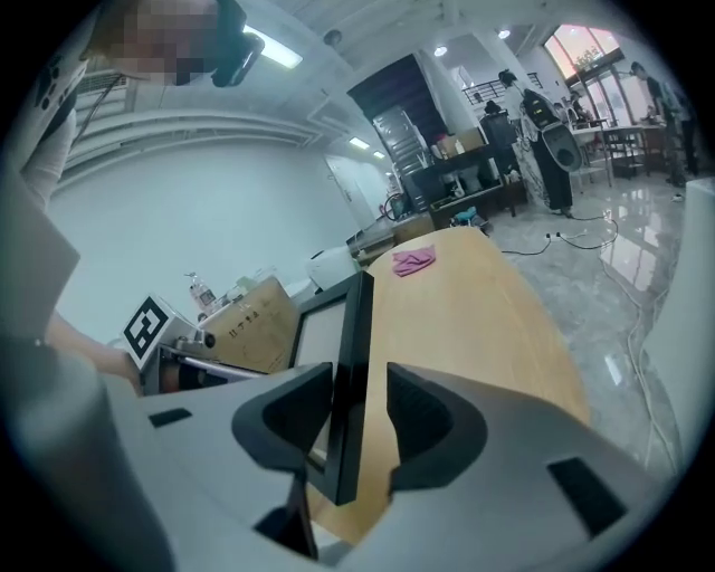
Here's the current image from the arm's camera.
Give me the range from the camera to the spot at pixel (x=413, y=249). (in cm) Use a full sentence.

In this image, the depth of the spot at pixel (x=413, y=249) is roughly 70.2 cm.

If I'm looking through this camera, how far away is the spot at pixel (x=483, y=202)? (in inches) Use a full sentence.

The distance between the lens and the spot at pixel (x=483, y=202) is 69.5 in.

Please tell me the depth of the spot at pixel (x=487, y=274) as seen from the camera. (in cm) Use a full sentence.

The z-distance from the camera to the spot at pixel (x=487, y=274) is 33.2 cm.

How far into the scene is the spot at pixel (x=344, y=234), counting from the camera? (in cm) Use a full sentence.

From where the picture was taken, the spot at pixel (x=344, y=234) is about 326.3 cm away.

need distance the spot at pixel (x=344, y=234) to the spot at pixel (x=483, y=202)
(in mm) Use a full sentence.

Measured in 3D, the distance from the spot at pixel (x=344, y=234) to the spot at pixel (x=483, y=202) is 2402 mm.

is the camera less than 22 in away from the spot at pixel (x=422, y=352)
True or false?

true

